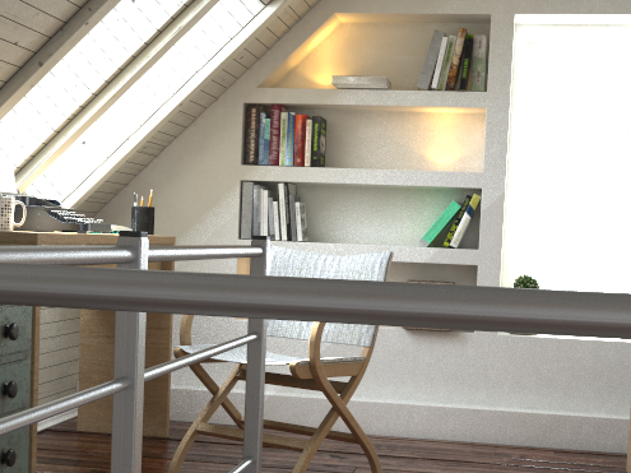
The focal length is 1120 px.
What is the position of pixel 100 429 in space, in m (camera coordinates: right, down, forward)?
(-0.87, 0.78, 4.48)

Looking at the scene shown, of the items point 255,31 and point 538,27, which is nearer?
point 255,31

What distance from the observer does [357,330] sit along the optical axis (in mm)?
3755

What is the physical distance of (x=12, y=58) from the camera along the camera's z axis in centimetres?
317

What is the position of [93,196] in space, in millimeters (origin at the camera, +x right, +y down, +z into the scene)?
(-939, -164, 4758)

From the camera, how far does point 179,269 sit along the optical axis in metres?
4.92

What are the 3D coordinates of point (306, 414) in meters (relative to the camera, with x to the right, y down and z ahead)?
(-0.04, 0.76, 4.74)

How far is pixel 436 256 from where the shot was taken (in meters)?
4.73

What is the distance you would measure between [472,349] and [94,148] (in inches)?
69.2

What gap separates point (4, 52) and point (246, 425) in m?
1.44

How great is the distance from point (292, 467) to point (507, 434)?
3.56 feet

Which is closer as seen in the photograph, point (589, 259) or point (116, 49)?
point (116, 49)

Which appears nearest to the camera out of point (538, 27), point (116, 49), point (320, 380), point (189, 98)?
point (320, 380)

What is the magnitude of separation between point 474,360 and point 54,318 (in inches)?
69.7

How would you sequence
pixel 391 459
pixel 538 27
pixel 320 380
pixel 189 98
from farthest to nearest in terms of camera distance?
pixel 538 27
pixel 189 98
pixel 391 459
pixel 320 380

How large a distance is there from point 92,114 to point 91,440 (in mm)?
1298

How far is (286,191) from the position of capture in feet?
15.9

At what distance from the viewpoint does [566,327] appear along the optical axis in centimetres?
57

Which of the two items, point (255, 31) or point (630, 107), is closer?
point (255, 31)

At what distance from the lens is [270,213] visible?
4.87 meters

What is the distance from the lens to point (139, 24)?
3.79 meters

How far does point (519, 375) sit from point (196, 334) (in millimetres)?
1403

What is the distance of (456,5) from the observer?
4.73 m
